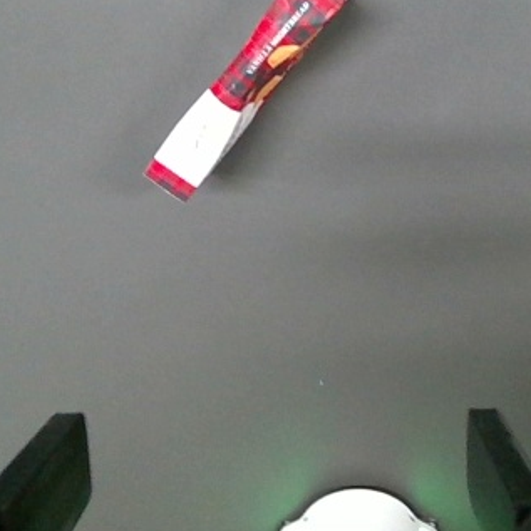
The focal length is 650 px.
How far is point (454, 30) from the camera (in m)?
0.574
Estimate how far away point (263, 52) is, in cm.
51.5
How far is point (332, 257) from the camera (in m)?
0.649
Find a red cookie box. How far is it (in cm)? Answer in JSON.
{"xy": [250, 79], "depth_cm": 52.6}
